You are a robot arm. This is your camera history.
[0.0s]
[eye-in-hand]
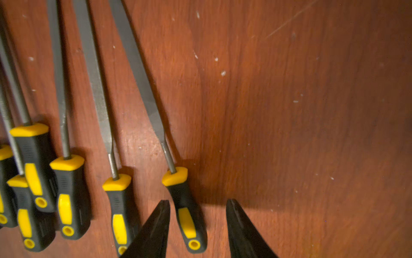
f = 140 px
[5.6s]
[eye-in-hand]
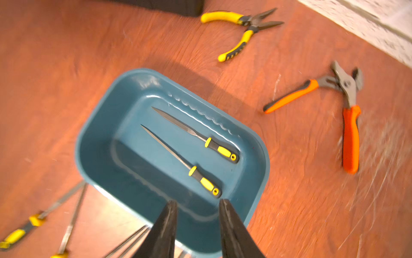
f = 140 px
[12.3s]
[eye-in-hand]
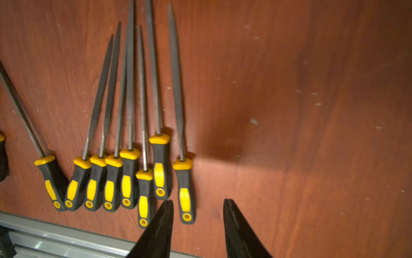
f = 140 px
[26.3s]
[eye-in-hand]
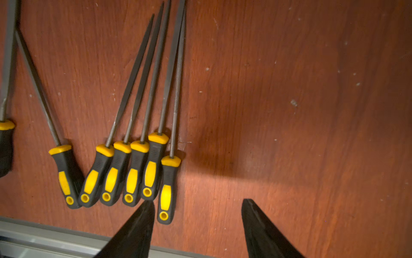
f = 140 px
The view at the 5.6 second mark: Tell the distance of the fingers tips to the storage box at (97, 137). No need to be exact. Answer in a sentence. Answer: The straight-line distance between the gripper tips and the storage box at (97, 137) is 20 cm.
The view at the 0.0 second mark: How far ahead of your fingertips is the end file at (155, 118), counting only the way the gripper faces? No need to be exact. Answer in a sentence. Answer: Looking down the gripper's axis, the fingertips are behind the end file at (155, 118) by 2 cm.
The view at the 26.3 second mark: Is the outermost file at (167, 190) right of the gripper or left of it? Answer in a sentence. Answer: Horizontally, the outermost file at (167, 190) is offset from the gripper to the left.
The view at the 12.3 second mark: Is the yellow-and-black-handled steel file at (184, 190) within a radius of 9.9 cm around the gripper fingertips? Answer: yes
